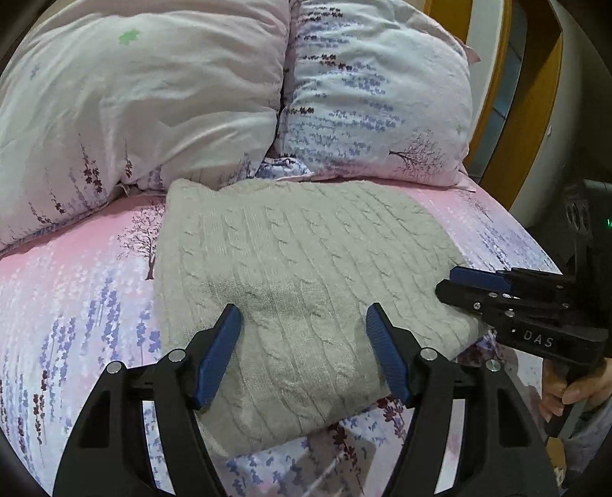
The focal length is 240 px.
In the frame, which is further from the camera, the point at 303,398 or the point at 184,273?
the point at 184,273

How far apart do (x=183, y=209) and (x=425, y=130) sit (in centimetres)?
35.7

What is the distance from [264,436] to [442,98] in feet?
1.545

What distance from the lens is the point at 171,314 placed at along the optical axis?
104mm

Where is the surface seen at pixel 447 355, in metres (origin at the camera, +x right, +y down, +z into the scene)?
(0.088, 0.066, 0.116)

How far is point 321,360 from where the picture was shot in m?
0.099

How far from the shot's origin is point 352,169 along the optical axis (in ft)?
1.064

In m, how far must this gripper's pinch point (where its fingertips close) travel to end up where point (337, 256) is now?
0.043

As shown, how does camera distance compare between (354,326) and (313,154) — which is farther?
(313,154)

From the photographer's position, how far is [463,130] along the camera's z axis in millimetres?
340

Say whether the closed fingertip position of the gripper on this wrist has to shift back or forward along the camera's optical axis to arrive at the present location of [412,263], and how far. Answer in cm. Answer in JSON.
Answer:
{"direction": "forward", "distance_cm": 3.7}

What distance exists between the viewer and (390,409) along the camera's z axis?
12.4 cm

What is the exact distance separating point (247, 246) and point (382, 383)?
0.360 ft

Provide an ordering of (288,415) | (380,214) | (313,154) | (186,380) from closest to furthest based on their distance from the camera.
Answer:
(186,380), (288,415), (380,214), (313,154)

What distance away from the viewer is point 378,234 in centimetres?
18.4

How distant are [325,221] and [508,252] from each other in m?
0.358

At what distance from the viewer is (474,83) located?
0.432m

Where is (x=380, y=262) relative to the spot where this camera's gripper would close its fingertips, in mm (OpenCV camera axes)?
(53, -25, 30)

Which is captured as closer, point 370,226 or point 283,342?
point 283,342

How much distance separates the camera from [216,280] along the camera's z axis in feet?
0.390

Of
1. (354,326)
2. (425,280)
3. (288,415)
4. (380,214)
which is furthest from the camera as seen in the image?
(380,214)

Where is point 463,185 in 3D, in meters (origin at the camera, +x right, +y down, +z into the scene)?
(0.380, -0.153, 0.462)

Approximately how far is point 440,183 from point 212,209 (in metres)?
0.416

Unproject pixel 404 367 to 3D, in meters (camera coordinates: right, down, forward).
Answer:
(0.034, 0.041, 0.070)

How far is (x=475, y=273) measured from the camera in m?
0.156

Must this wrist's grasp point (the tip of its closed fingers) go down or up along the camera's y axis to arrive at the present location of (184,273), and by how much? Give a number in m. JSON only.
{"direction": "up", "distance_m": 0.021}

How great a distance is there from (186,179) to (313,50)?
24.2cm
